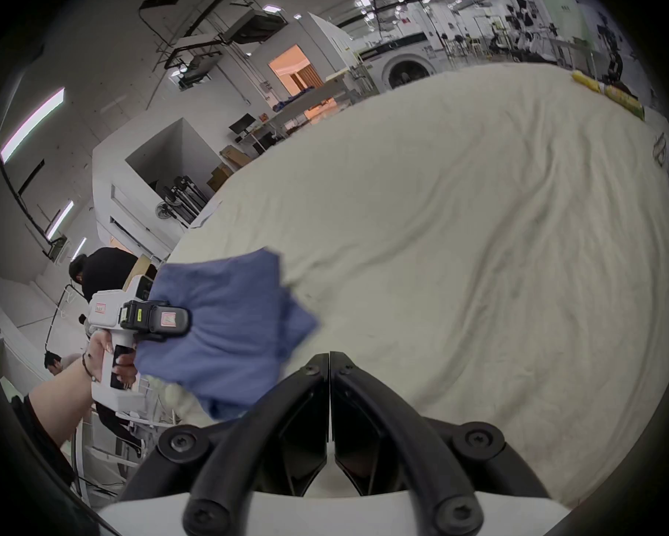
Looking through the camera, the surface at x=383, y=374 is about 13.6 centimetres away.
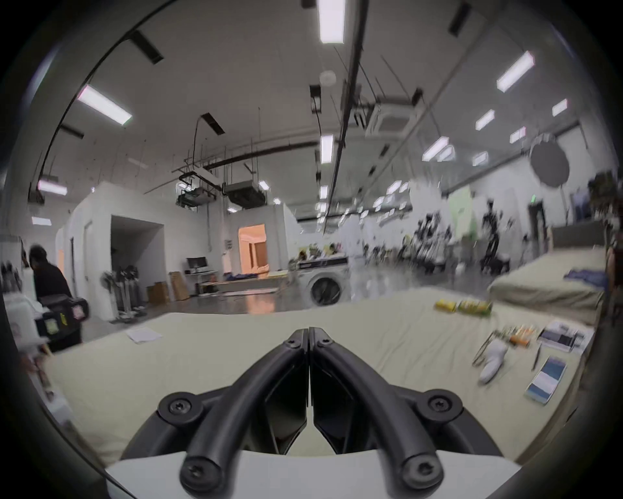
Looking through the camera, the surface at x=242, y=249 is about 715.9 centimetres away.
